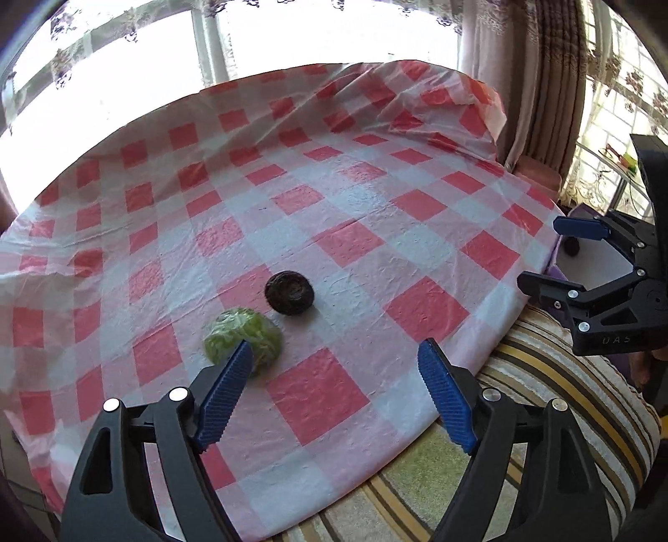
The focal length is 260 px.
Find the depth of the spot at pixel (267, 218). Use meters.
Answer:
about 0.308 m
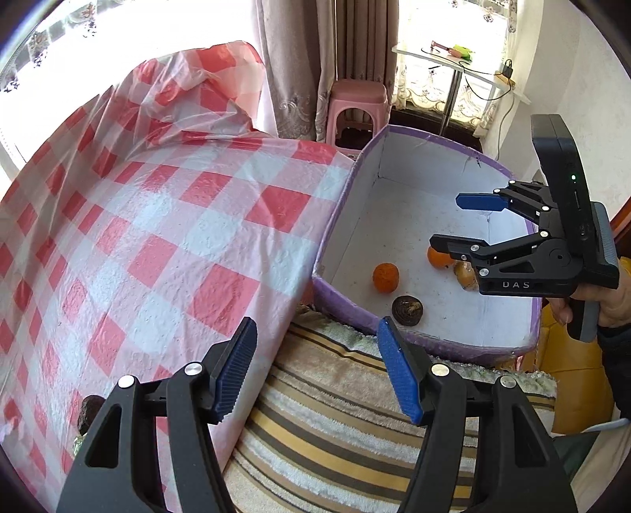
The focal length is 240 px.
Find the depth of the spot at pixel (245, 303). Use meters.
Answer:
about 0.203 m
